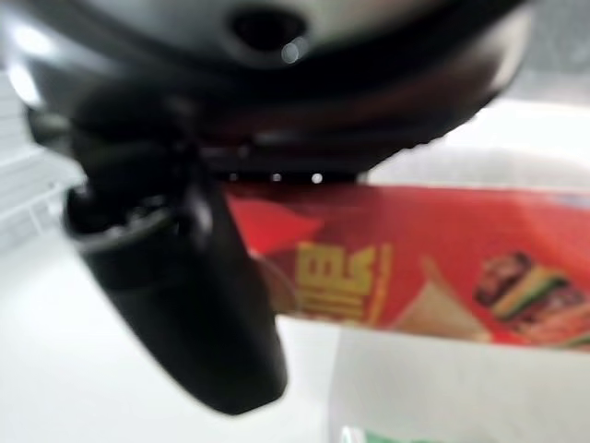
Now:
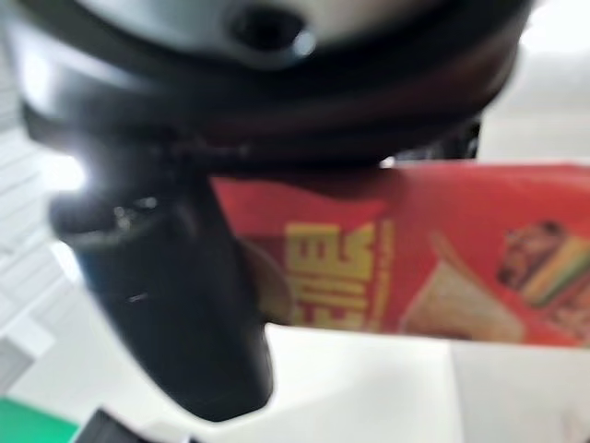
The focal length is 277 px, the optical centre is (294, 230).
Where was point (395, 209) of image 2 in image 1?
moved
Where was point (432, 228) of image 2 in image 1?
moved
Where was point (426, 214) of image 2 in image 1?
moved
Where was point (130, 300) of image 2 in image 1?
moved
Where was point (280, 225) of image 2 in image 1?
moved
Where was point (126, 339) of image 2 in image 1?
on the gripper
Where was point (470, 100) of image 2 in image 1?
on the gripper
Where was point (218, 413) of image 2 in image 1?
on the gripper
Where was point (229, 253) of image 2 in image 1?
on the gripper
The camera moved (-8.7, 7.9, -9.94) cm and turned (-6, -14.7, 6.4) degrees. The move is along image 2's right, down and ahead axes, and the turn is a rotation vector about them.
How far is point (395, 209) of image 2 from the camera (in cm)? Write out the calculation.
Same point in image 1: it moved, so can't triangulate
Depth by eye: about 7.2 cm
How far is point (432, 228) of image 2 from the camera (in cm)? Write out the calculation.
Same point in image 1: it moved, so can't triangulate
Depth by eye: about 7.7 cm
